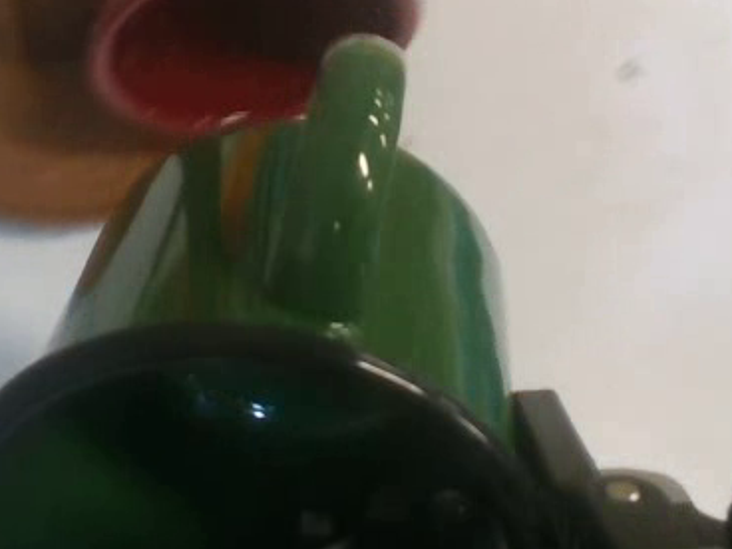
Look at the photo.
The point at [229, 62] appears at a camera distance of 37.6 centimeters.
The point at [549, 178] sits 42.2 centimeters from the camera.
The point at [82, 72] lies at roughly 39.4 centimeters from the camera.
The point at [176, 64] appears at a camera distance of 36.5 centimeters.
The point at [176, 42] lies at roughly 36.6 centimeters from the camera.
